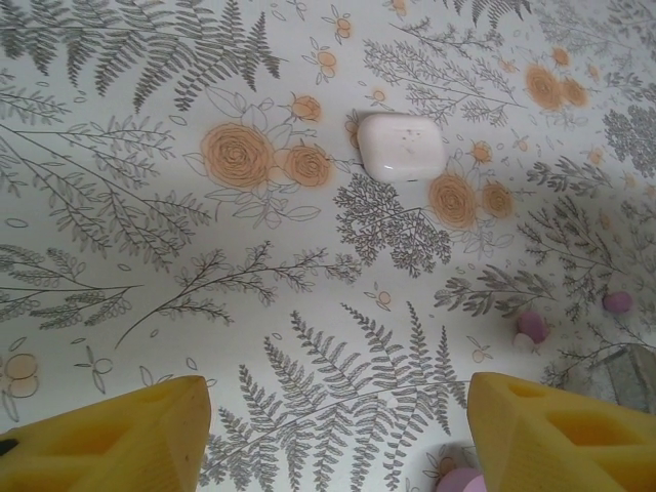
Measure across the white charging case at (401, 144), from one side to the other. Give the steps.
Actual span: about 4.3 cm
Edge pixels: (398, 113), (405, 181)
Span in the image = sqrt((405 - 398)^2 + (181 - 113)^2) = 68 px
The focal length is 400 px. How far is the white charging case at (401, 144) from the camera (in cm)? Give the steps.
Depth = focal length * actual span / span in the image = 400 * 4.3 / 68 = 25.3 cm
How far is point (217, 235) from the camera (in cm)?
20.7
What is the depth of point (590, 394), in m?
0.278
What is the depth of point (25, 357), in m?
0.162
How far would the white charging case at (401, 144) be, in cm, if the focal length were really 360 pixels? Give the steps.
Depth = focal length * actual span / span in the image = 360 * 4.3 / 68 = 22.8 cm
